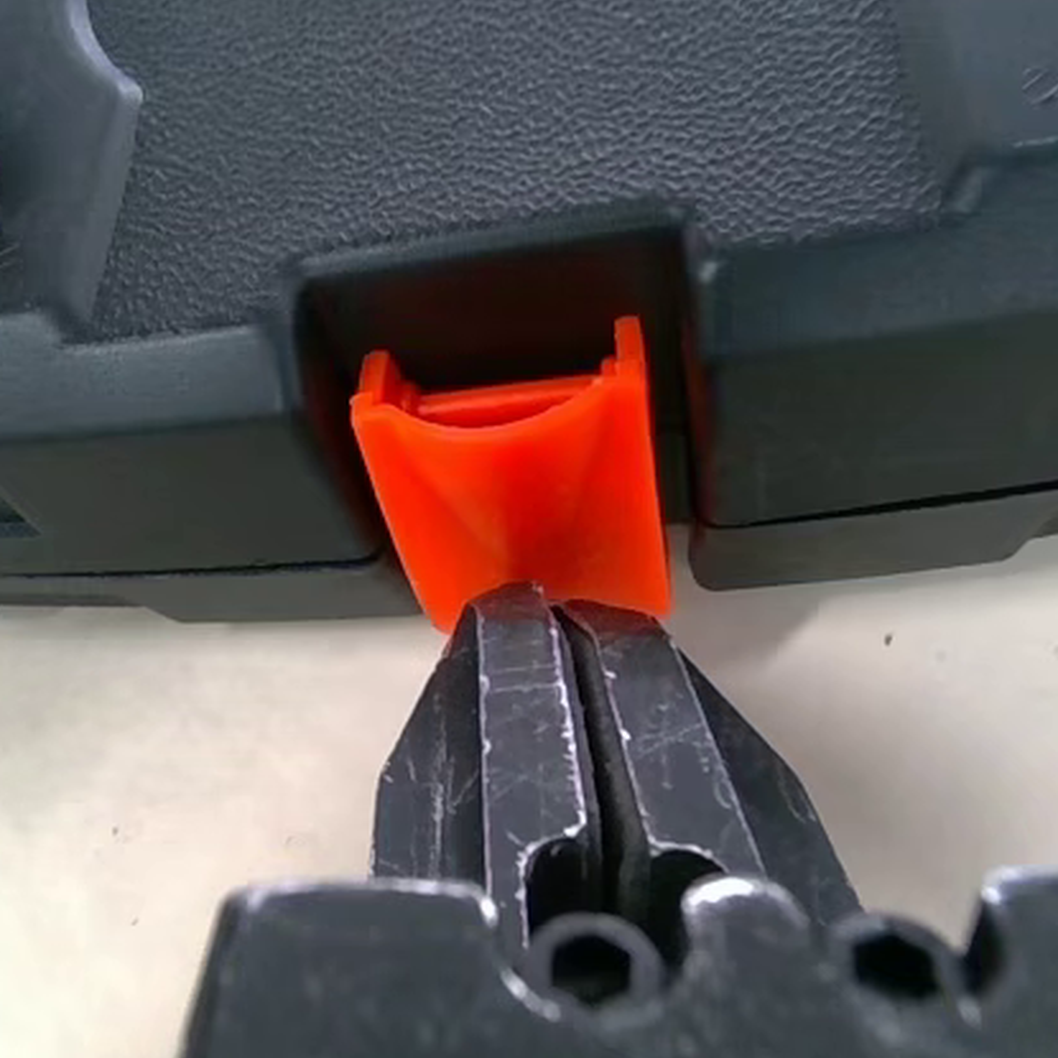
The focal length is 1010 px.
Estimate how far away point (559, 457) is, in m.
0.09
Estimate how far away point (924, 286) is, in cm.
7.8
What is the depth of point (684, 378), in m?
0.09
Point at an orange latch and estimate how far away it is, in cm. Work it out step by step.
Location: (523, 483)
Endpoints: (379, 496), (652, 466)
Size in pixels = sqrt((652 - 379)**2 + (496 - 466)**2) = 275 px
Physical size ~ 2.5 cm
Depth = focal length * physical size / size in pixels = 1010 * 2.5 / 275 = 9.2 cm
